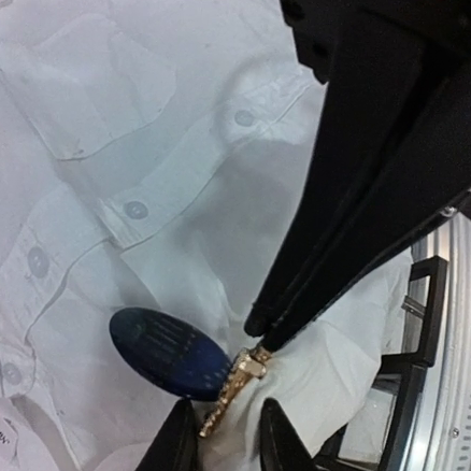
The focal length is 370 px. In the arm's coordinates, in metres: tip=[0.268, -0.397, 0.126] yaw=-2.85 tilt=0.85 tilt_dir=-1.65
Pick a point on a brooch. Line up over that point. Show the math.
Brooch: at (166, 350)
Spot straight below the gripper: (227, 416)
Gap right in the picture ≈ -0.014 m
Gap up in the picture ≈ 0.019 m
Picture right, in the arm's axes = (cos(yaw), sin(yaw)) = (cos(-2.85), sin(-2.85)) = (-0.958, -0.287)
Picture up, in the arm's axes = (-sin(yaw), cos(yaw)) = (0.287, -0.958)
Move = gap right × picture right + gap up × picture up = -0.014 × (-0.958, -0.287) + 0.019 × (0.287, -0.958) = (0.019, -0.014) m
New position = tip + move = (0.268, -0.397) + (0.019, -0.014) = (0.287, -0.411) m
Length of the move = √(0.019² + (-0.014)²) = 0.024 m
Already lined up (within 0.02 m)? 0.024 ≥ 0.02, so no
